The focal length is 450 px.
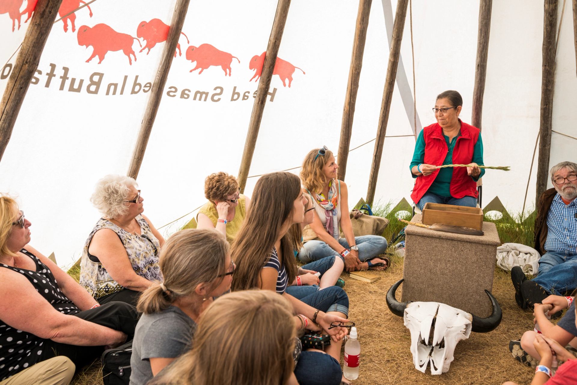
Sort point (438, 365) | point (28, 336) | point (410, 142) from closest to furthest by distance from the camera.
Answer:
point (28, 336) < point (438, 365) < point (410, 142)

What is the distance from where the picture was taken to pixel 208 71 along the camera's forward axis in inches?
159

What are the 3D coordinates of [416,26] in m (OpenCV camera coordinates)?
(1.39, -1.80, 4.86)

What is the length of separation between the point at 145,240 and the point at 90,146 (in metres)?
1.27

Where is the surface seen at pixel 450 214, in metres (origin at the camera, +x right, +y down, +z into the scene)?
(1.13, 0.15, 3.11)

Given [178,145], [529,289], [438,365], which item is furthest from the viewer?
[178,145]

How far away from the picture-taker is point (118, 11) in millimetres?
3289

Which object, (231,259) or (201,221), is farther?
(201,221)

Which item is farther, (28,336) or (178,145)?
(178,145)

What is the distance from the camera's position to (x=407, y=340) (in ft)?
8.92

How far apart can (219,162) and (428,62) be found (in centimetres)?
255

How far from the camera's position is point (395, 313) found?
8.96ft

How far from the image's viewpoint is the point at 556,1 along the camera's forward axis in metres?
4.15

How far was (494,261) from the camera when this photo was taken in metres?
2.79

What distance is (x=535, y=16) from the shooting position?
176 inches

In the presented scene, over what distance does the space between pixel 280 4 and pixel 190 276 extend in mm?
3434

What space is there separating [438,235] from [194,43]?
2.60 meters

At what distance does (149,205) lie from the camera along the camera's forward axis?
13.2ft

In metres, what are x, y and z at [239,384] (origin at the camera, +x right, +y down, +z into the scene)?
(-0.12, 0.47, 1.09)

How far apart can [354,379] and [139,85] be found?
2698 mm

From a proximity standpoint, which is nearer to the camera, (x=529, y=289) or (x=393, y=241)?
(x=529, y=289)

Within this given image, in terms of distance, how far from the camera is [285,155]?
498 cm

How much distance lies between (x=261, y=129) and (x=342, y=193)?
133 centimetres
